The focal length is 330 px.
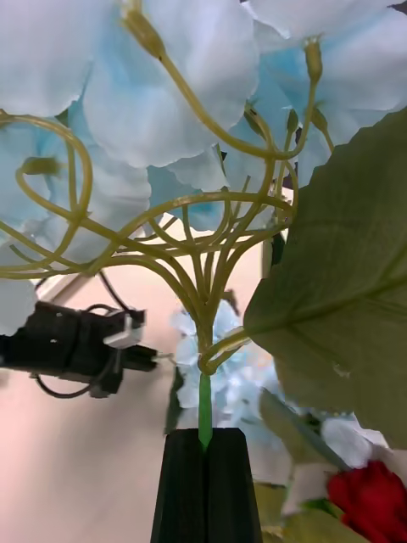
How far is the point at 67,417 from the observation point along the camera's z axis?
52.0cm

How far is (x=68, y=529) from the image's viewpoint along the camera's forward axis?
16.18 inches

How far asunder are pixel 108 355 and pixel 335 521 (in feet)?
0.95

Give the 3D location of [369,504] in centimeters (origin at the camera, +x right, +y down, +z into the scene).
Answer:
(13.0, 17.8, 25.2)

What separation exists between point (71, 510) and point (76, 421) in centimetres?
11.7

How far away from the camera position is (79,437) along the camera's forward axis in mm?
488

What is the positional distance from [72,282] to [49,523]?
1.471ft

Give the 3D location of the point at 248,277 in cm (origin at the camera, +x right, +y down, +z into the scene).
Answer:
(7.9, 0.8, 53.7)

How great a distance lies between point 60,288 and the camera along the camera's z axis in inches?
27.85

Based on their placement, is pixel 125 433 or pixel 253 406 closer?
pixel 253 406

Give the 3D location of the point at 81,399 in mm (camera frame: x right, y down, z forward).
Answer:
(-187, 202, 529)

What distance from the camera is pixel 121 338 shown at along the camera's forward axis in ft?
1.31

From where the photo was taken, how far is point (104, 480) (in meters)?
0.43

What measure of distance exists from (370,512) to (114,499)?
30.2 centimetres

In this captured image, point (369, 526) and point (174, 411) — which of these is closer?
point (369, 526)

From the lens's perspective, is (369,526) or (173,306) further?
(173,306)

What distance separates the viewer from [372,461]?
0.28 m

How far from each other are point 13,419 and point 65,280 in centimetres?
28.0

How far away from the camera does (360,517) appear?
250mm

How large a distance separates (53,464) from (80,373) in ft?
0.59

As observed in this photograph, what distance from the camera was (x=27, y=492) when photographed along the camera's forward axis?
0.47 meters
